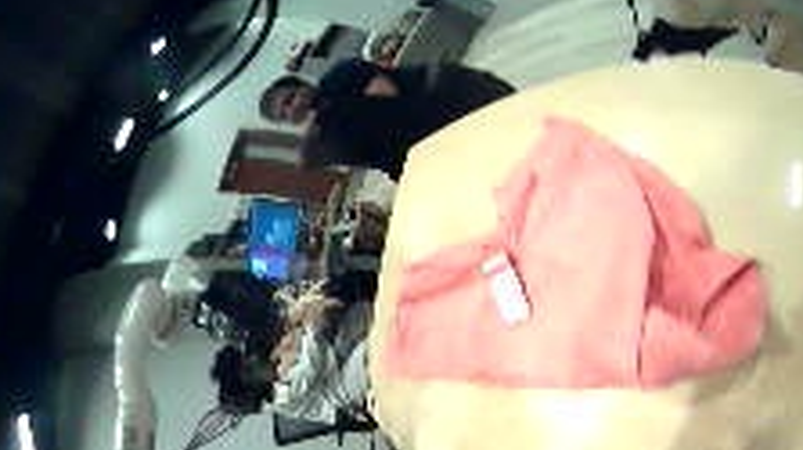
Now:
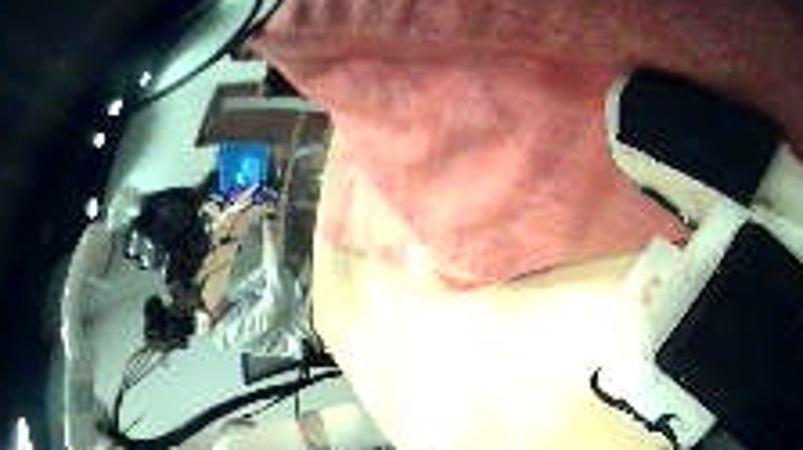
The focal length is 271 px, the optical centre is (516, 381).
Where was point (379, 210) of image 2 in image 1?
[475, 358]
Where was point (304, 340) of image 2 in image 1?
[339, 408]
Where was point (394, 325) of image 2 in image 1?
out of view
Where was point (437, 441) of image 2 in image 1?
out of view
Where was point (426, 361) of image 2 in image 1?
out of view
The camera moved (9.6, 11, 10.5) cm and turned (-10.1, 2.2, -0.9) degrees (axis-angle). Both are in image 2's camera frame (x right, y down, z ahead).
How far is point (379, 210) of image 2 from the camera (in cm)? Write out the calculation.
Match in image 1: (475, 358)
Lens distortion: too large to triangulate
Estimated depth: about 28.5 cm
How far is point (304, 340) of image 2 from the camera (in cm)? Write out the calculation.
Match in image 1: (339, 408)
Lens distortion: too large to triangulate
Estimated depth: about 124.9 cm
